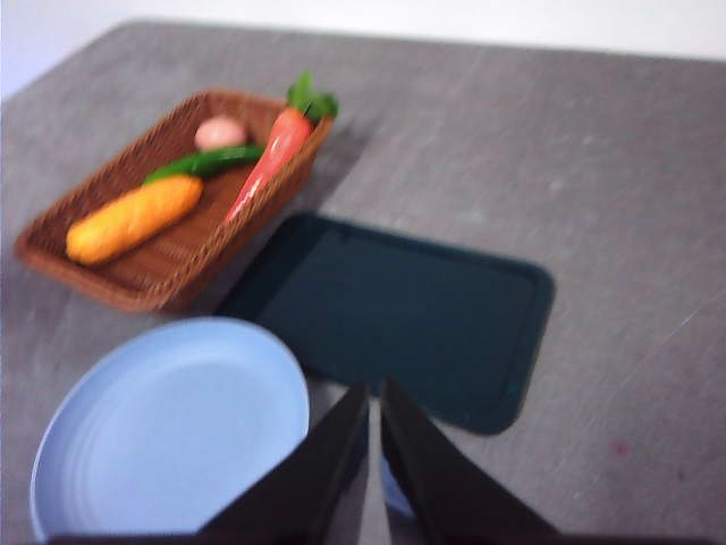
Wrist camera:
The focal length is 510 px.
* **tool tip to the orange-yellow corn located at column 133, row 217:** 45.0 cm
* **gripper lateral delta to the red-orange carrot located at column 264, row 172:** 10.5 cm to the left
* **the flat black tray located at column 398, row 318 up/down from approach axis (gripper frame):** 11.9 cm down
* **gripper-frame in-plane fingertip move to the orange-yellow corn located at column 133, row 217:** 23.2 cm to the left, 6.0 cm down
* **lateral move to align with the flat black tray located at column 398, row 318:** 2.2 cm to the right
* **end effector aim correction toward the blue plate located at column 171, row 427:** 15.3 cm to the left, 18.1 cm down
